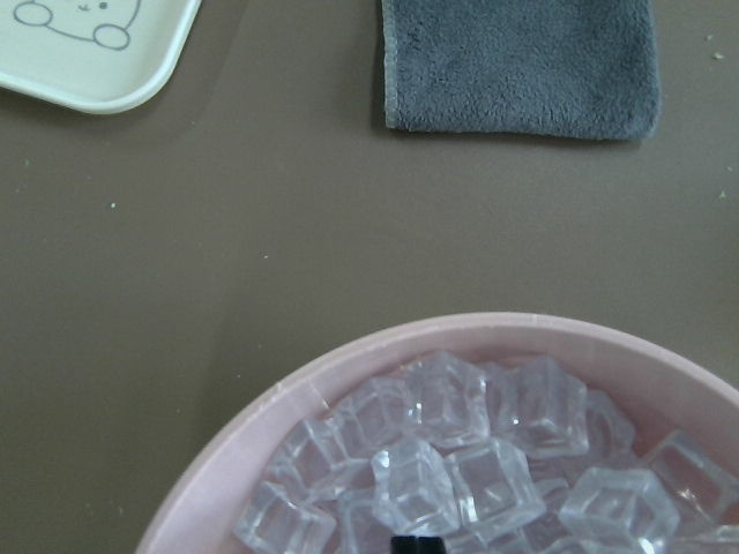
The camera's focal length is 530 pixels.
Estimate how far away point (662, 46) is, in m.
0.255
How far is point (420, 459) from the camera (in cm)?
16.4
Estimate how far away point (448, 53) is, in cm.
24.3
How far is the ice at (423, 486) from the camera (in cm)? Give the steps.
Real size ≈ 2.3 cm
Endpoints: (376, 488), (452, 486)
Size in the image = √((452 − 376)² + (488 − 486)²) = 76 px
Depth = focal length × real size ÷ size in the image = 530 × 2.3 ÷ 76 = 16.0 cm
